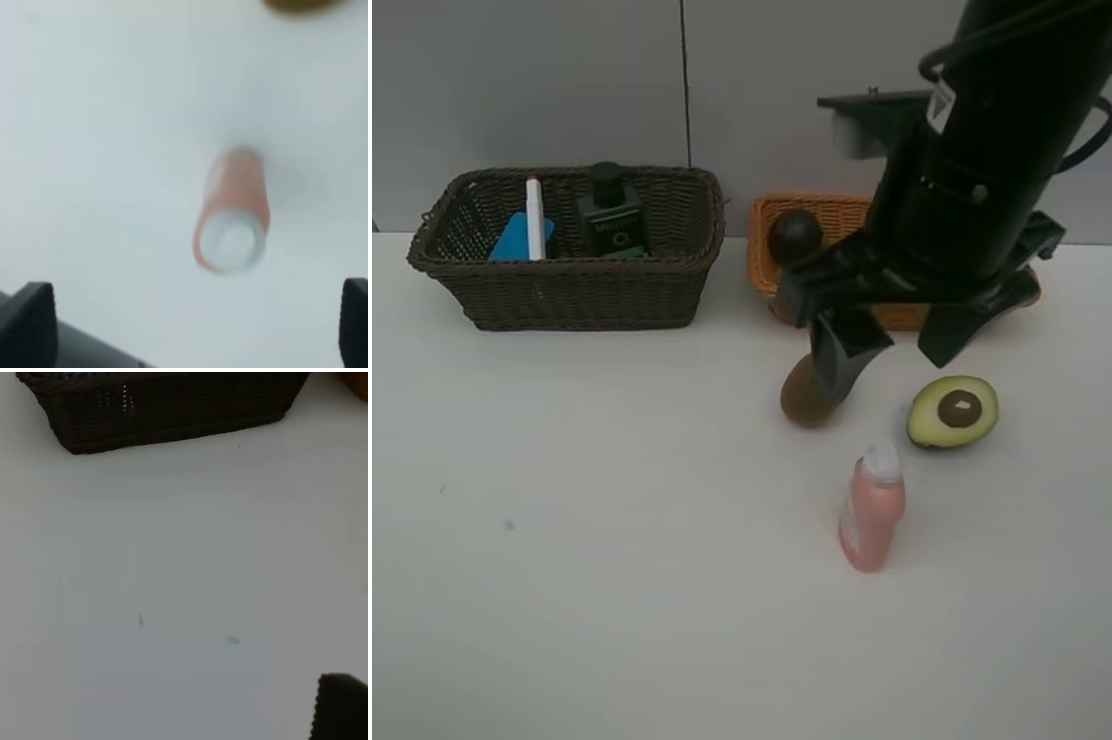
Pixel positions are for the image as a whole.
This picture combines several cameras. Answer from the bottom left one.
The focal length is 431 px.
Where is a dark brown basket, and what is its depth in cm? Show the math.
Pixel: (165, 399)
Edges: (38, 402), (292, 402)
Apparent span = 292 − 38 = 254 px
True span ≈ 26.4 cm
Distance = focal length × true span / apparent span = 431 × 26.4 / 254 = 44.8 cm
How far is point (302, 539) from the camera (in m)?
0.386
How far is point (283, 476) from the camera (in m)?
0.435
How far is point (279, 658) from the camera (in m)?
0.320
